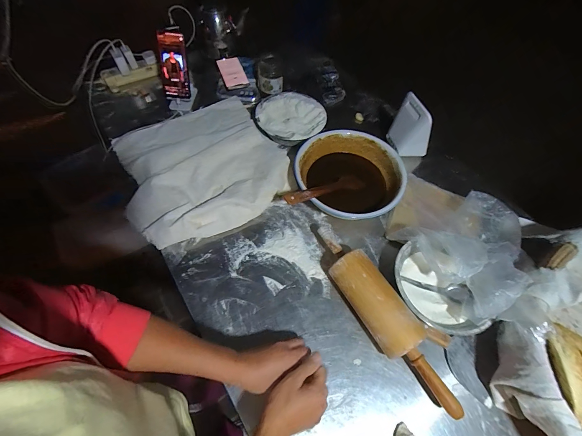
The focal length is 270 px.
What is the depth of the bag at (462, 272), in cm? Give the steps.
Edge pixels: (395, 265), (531, 266)
Physical size ≈ 27.0 cm
Apparent size = sqrt((531 - 395)^2 + (266 - 265)^2) = 136 px
Distance from the camera = focal length * physical size / apparent size = 270 * 27.0 / 136 = 53.6 cm
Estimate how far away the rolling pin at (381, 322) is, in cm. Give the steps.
Edge pixels: (318, 227), (461, 418)
Physical size ≈ 44.3 cm
Apparent size = sqrt((461 - 318)^2 + (418 - 227)^2) = 239 px
Distance from the camera = focal length * physical size / apparent size = 270 * 44.3 / 239 = 50.0 cm
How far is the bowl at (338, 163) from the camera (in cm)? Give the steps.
Edge pixels: (294, 174), (406, 174)
Physical size ≈ 27.4 cm
Apparent size = 406 - 294 = 112 px
Distance from the camera = focal length * physical size / apparent size = 270 * 27.4 / 112 = 66.1 cm
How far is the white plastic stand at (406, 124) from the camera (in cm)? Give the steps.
Edge pixels: (409, 91), (409, 157)
Physical size ≈ 17.3 cm
Apparent size = 157 - 91 = 66 px
Distance from the camera = focal length * physical size / apparent size = 270 * 17.3 / 66 = 70.8 cm
